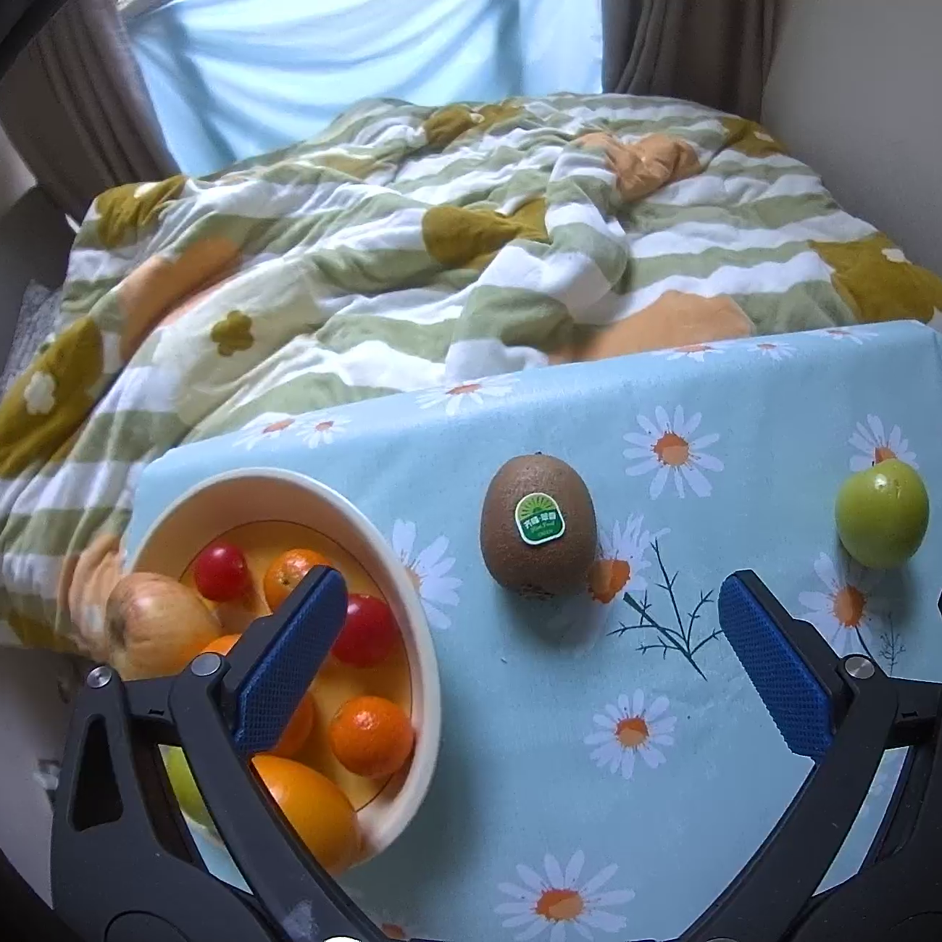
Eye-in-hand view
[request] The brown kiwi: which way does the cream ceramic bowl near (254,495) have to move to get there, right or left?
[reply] right
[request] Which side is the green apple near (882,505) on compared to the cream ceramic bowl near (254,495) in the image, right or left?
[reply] right
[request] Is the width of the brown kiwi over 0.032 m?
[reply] yes
